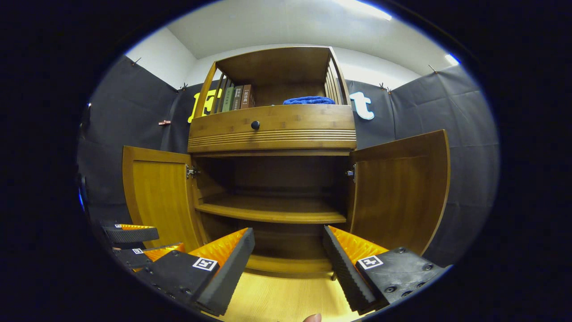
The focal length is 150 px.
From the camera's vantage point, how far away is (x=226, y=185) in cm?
68.6

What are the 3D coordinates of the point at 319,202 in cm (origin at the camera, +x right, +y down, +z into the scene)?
(13.7, 18.4, 57.5)

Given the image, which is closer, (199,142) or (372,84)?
(199,142)

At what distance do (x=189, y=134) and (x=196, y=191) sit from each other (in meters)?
0.238

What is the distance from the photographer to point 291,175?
0.758 m

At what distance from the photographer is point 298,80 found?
73.1cm

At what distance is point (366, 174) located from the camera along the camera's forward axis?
0.983 ft

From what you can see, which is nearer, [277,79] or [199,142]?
[199,142]

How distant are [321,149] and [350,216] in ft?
0.775

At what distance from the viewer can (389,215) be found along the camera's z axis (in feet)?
0.647

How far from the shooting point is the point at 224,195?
649 mm

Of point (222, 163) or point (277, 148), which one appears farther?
point (222, 163)

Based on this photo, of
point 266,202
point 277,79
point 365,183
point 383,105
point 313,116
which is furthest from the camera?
point 383,105

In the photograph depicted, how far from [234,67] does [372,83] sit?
116.4 cm

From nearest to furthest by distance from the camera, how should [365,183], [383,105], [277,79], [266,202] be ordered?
[365,183]
[266,202]
[277,79]
[383,105]

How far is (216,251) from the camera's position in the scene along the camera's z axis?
8.6 centimetres

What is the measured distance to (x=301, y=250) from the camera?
604 mm

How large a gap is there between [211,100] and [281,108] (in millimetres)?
746

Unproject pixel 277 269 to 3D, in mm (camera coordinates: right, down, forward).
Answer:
(-40, 515, 464)

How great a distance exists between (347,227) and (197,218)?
52.6 cm

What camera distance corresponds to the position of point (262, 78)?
69.8cm

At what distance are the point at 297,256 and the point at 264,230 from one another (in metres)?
0.295

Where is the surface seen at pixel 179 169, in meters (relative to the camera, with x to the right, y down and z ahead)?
(-0.347, 0.018, 0.369)
